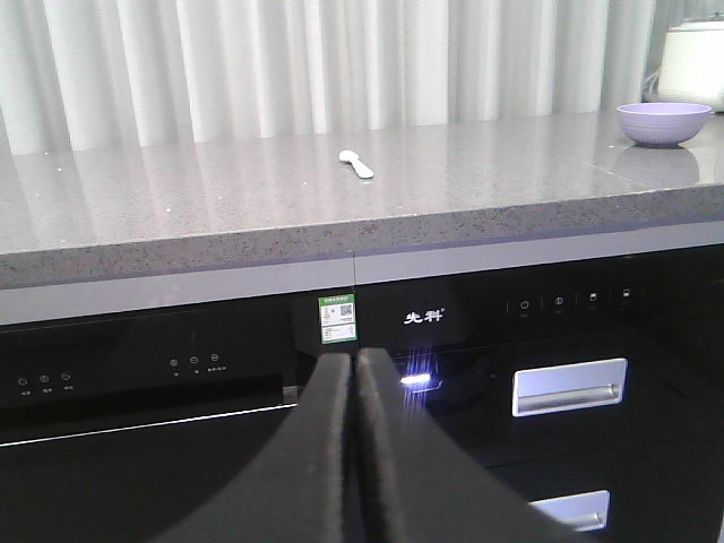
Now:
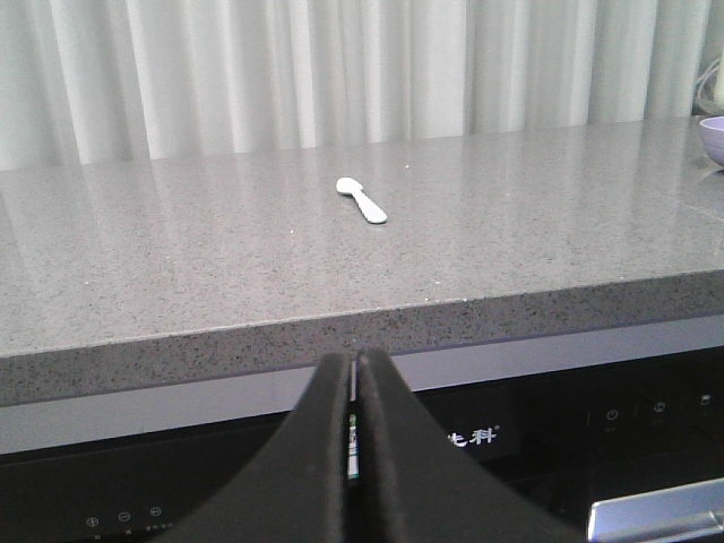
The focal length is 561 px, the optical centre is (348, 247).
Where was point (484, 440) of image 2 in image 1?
[434, 319]
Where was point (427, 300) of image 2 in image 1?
[390, 215]
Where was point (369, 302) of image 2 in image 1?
[353, 216]
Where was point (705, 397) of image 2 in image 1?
[592, 295]
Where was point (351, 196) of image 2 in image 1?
[349, 162]
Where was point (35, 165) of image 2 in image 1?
[104, 148]
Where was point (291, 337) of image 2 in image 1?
[303, 237]
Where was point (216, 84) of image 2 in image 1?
[247, 83]
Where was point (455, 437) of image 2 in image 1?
[414, 315]
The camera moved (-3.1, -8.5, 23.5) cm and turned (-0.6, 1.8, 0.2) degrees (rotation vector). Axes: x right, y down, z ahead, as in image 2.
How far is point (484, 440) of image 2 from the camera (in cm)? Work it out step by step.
In image 1: (434, 319)
Lens distortion: small
Without the rotation = (434, 319) rotated by (0.6, -1.8, -0.2) degrees = (416, 312)
Parallax in y = 312 - 440 = -128 px
Pixels from centre = 312 - 247 = 65 px
Depth = (focal length × move down - pixels from centre × move ahead) / parallax = (561 × (-8.5) - 65 × 23.5) / (-128) = (-4768.5 - 1527.5) / (-128) = -6296 / (-128) = 49.2 cm
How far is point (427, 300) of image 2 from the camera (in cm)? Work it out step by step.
In image 1: (390, 215)
Lens distortion: small
Without the rotation = (390, 215) rotated by (0.6, -1.8, -0.2) degrees = (372, 209)
Parallax in y = 209 - 300 = -91 px
Pixels from centre = 209 - 247 = -38 px
Depth = (focal length × move down - pixels from centre × move ahead) / parallax = (561 × (-8.5) - (-38) × 23.5) / (-91) = (-4768.5 - (-893)) / (-91) = -3875.5 / (-91) = 42.6 cm
